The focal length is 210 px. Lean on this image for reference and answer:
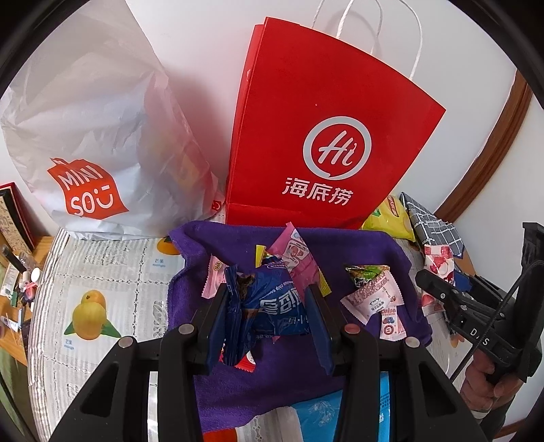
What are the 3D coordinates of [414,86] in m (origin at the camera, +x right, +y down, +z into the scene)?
(0.157, -0.161, 0.139)

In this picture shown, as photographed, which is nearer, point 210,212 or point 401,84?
point 401,84

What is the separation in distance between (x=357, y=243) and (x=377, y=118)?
0.206 m

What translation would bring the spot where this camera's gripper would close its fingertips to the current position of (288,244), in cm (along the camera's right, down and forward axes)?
(2.2, -2.6, 9.8)

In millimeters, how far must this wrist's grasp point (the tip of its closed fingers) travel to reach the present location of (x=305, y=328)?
37

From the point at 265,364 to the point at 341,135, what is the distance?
26.1 centimetres

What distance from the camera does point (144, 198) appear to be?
18.3 centimetres

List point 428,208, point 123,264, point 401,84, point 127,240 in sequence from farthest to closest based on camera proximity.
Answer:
point 428,208 > point 127,240 > point 123,264 > point 401,84

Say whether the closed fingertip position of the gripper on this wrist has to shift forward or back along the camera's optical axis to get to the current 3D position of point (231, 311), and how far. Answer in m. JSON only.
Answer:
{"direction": "back", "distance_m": 0.035}

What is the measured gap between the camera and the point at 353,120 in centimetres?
18.3

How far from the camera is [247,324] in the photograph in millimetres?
96

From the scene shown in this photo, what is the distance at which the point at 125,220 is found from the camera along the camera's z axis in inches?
7.87

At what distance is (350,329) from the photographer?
0.226 feet

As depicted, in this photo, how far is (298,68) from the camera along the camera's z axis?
0.452 ft

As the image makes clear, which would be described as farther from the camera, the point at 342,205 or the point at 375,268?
the point at 342,205

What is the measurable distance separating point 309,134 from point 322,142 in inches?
0.71

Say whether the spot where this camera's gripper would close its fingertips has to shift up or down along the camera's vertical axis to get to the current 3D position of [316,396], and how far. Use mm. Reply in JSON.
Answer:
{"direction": "down", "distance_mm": 115}

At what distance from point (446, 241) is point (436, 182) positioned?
0.172m

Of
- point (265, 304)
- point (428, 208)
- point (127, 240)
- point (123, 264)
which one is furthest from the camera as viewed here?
point (428, 208)

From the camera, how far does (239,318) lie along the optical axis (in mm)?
95

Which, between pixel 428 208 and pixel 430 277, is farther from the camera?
pixel 428 208

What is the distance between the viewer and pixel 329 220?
0.996 feet

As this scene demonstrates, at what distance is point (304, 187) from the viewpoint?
0.255m

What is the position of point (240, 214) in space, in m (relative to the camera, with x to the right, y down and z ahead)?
(-0.038, -0.030, 0.281)

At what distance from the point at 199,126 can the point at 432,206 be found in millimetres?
690

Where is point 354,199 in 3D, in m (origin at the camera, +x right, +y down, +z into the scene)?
(0.120, -0.052, 0.274)

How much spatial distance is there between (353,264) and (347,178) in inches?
5.52
